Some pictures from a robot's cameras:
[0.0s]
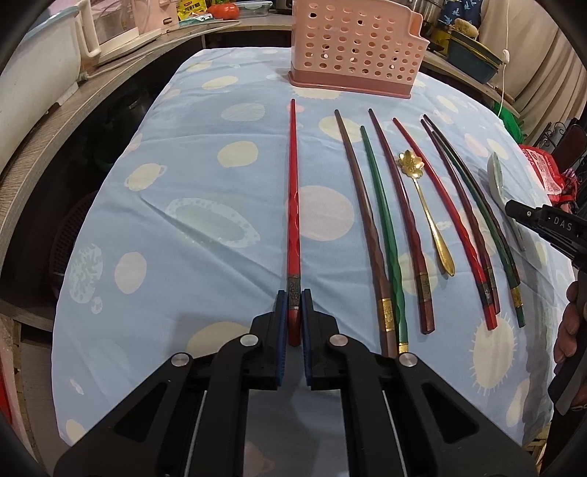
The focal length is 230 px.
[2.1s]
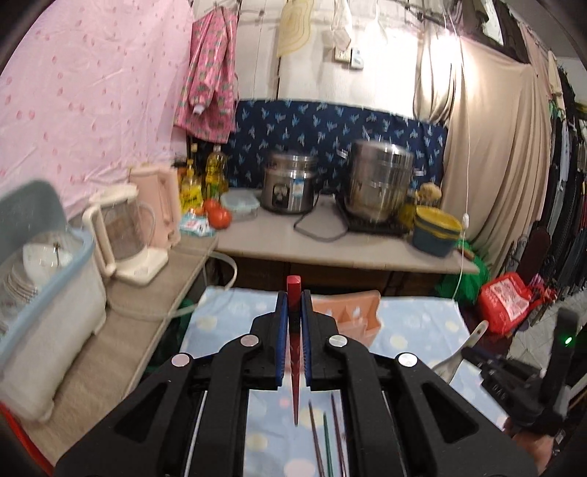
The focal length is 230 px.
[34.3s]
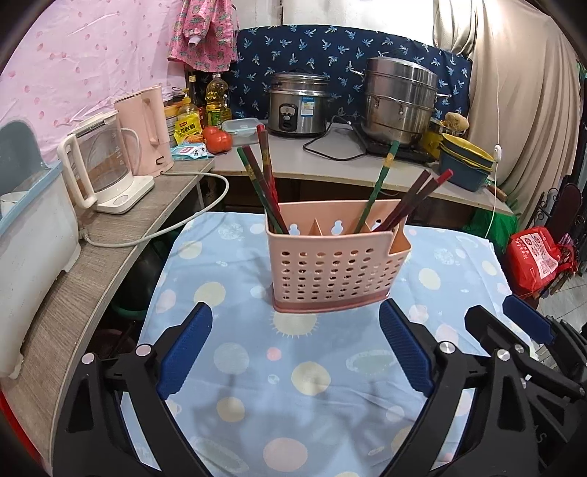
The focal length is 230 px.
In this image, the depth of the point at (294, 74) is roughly 665 mm.
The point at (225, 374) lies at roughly 240 mm from the camera.
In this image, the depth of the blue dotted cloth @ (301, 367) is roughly 254 mm.
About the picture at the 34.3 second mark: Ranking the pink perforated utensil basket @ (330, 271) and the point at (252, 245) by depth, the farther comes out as the point at (252, 245).
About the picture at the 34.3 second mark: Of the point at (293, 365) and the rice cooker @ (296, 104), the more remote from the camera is the rice cooker @ (296, 104).
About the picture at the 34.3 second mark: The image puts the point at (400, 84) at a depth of 549 mm.
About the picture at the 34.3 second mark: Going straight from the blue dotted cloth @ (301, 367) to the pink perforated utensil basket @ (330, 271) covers 129 mm.
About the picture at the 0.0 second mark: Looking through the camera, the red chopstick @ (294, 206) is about 154 mm away.
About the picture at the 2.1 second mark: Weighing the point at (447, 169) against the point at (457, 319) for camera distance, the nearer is the point at (457, 319).
